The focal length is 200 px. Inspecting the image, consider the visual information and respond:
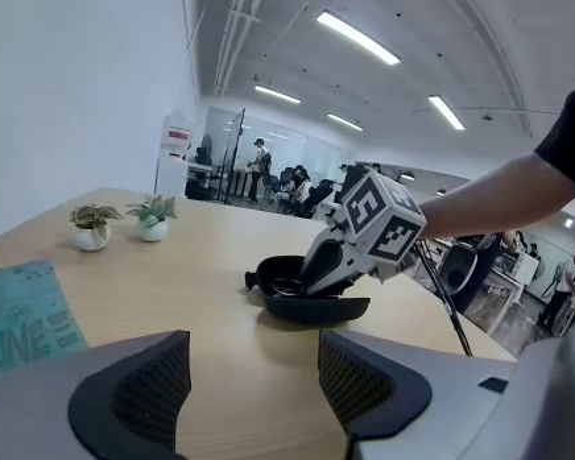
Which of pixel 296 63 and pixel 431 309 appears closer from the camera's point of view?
pixel 431 309

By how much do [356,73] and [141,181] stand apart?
15.889 ft

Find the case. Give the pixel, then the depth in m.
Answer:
(315, 307), 0.231 m

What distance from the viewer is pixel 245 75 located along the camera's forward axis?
4408 millimetres

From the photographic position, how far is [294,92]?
15.574 feet

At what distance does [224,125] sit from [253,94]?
1136 millimetres

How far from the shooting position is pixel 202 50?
250.0cm

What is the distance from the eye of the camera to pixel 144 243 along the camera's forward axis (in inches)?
12.65

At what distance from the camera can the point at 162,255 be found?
0.306 metres

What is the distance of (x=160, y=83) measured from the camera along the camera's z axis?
1.132m

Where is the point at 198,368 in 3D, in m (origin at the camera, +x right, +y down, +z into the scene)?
(-0.079, 0.130, 0.150)

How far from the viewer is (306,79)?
4.572m

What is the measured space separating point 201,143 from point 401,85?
4.960m

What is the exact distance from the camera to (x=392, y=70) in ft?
10.716

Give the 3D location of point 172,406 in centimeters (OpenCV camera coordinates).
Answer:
(-4.8, 8.0, 6.1)

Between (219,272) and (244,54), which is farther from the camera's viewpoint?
(244,54)

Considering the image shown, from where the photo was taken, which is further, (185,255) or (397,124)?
(397,124)

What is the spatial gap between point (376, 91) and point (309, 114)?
1808mm
